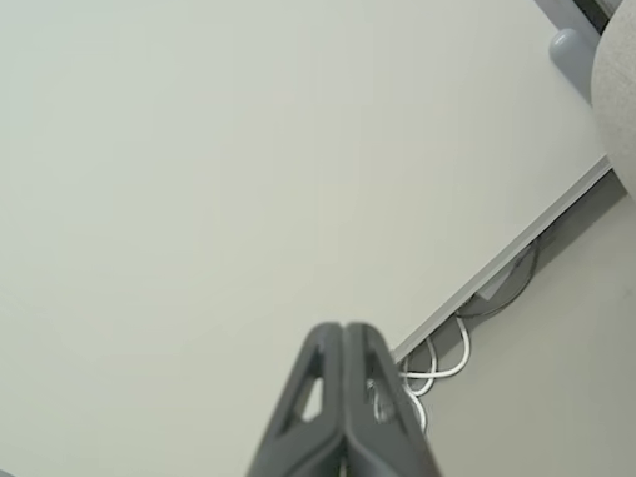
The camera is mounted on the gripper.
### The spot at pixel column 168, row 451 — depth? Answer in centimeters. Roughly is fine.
92 centimeters.

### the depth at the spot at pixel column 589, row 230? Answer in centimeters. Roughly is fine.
82 centimeters.

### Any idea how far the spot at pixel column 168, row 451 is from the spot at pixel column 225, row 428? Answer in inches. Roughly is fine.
4 inches.

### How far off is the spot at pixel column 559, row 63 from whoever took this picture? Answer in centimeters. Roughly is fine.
71 centimeters.

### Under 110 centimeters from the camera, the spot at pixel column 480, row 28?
Yes.

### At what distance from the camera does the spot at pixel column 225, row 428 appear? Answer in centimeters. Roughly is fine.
90 centimeters.

